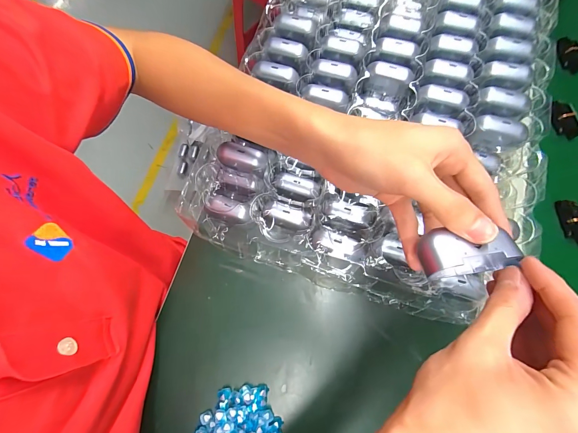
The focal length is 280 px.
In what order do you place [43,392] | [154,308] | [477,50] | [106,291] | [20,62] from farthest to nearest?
[477,50] > [154,308] > [106,291] > [20,62] > [43,392]

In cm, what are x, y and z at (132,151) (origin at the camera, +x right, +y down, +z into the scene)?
(-72.5, -30.1, 132.0)

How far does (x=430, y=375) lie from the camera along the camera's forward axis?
0.164 metres

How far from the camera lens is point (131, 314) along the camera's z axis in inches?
9.96

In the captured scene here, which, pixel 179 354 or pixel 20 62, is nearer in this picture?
pixel 20 62

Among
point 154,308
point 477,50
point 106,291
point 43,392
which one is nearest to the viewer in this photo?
point 43,392

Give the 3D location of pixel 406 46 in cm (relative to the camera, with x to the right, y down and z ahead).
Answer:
(14.5, -20.9, 35.1)

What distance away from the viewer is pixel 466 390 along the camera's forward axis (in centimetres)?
14.8

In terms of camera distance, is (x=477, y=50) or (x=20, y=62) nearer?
(x=20, y=62)

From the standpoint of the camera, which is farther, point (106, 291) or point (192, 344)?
point (192, 344)

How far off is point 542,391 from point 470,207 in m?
0.096

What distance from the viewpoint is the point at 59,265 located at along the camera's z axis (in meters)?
0.195

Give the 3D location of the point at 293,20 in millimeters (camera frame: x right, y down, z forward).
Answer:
(5, -255, 370)

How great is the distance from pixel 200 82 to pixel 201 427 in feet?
1.125

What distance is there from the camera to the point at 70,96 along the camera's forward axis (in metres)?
0.218

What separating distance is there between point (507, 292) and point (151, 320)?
31.0 cm

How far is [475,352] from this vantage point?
0.156 m

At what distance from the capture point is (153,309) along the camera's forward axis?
30.5 cm

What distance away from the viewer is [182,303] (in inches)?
13.08

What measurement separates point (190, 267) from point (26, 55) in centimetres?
23.6

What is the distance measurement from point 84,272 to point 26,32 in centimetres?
16.7

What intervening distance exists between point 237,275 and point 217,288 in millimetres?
28

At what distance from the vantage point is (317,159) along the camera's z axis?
22.0cm
